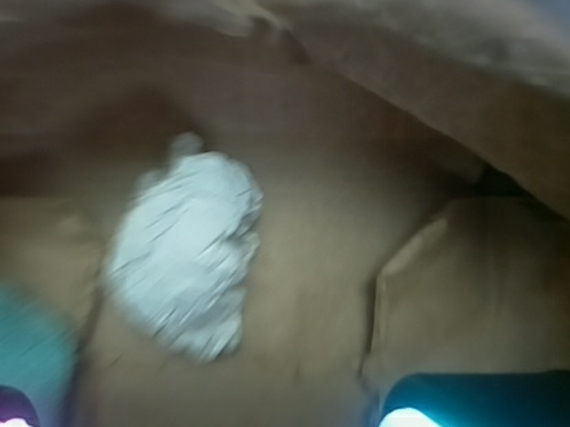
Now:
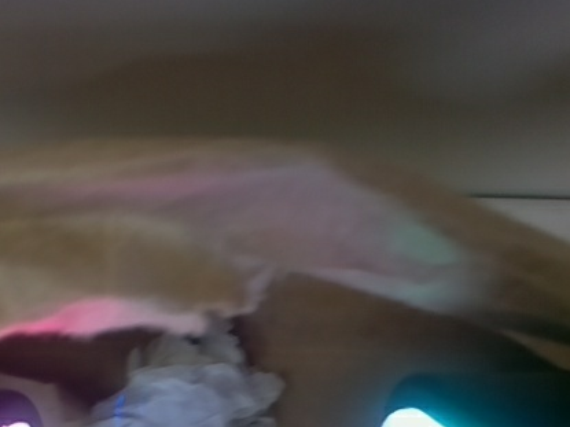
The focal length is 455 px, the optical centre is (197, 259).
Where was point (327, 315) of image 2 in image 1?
[286, 161]
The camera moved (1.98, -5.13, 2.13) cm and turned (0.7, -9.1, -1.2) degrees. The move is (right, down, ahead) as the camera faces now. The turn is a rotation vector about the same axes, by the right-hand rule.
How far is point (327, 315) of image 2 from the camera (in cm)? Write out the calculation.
Same point in image 1: (286, 161)
Lens distortion: small
Without the rotation = (286, 161) rotated by (-0.7, 9.1, 1.2) degrees = (366, 165)
Parallax in y = 165 - 315 = -150 px
Pixels from centre = 165 - 259 = -94 px
Depth = (focal length × move down - pixels from centre × move ahead) / parallax = (455 × (-5.13) - (-94) × 2.13) / (-150) = (-2334.15 - (-200.22)) / (-150) = -2133.93 / (-150) = 14.2 cm
